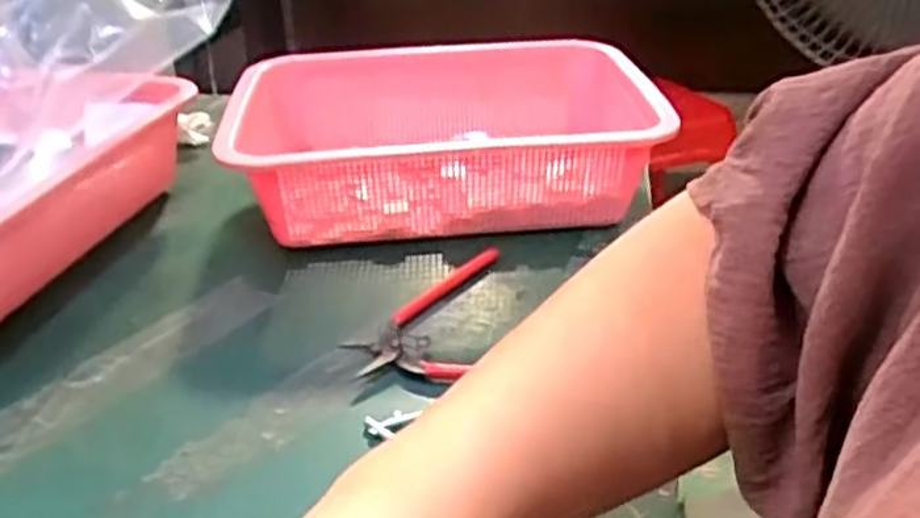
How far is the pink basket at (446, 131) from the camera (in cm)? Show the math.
Edge pixels: (212, 155), (679, 126)
True span ≈ 35.0 cm
Apparent span = √((679 - 212)² + (155 - 126)²) = 468 px
Focal length ≈ 850 px
Distance = focal length · true span / apparent span = 850 · 35.0 / 468 = 63.6 cm
